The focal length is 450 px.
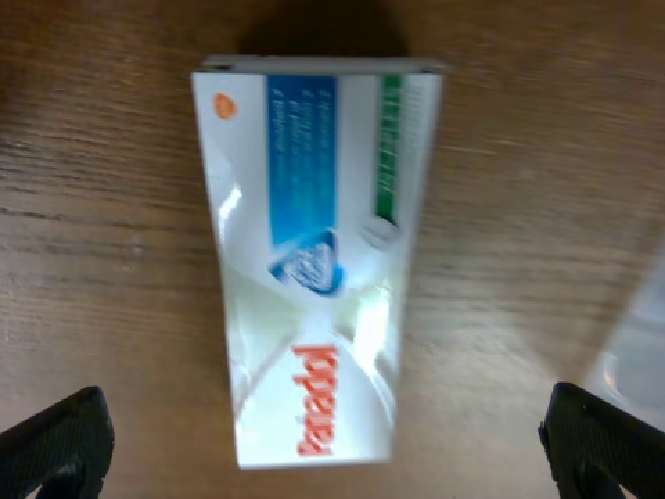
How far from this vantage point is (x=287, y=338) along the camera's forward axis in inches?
4.47

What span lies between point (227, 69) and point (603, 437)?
0.096 meters

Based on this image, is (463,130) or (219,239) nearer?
(219,239)

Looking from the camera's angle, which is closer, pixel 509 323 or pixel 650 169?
pixel 650 169

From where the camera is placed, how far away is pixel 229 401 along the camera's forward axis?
0.165m

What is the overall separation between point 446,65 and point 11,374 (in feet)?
0.561

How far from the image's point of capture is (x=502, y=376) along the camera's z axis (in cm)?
16.8

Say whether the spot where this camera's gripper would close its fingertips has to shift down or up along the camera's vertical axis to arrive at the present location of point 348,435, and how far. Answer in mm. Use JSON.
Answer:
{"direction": "down", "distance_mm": 21}

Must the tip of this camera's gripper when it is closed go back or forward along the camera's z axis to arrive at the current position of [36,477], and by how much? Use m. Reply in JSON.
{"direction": "back", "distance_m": 0.023}

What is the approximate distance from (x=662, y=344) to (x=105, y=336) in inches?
7.85

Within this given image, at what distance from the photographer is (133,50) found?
0.360 ft

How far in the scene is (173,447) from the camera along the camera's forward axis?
17.5cm

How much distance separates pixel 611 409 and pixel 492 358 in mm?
86

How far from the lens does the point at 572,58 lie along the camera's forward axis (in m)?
0.117

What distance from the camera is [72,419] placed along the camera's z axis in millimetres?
82

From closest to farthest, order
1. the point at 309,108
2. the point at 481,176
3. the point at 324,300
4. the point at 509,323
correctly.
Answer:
the point at 309,108 → the point at 324,300 → the point at 481,176 → the point at 509,323

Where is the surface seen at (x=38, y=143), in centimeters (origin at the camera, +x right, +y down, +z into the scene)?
(-7.8, -2.8, 11.8)

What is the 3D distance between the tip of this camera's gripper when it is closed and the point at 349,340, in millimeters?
23

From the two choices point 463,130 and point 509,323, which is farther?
point 509,323

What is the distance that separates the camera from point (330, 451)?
13.6cm

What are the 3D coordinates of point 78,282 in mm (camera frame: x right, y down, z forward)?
(-78, 10, 138)

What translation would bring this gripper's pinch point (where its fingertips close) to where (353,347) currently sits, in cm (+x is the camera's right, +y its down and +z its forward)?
(0.6, -0.9, 2.1)

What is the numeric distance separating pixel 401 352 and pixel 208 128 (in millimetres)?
105

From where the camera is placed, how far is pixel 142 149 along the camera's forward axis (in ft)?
0.396

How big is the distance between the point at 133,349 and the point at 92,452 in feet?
0.219

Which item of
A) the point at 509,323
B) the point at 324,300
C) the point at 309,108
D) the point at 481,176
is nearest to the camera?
the point at 309,108

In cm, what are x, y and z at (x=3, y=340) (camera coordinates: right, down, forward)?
(-10.8, 3.0, 14.7)
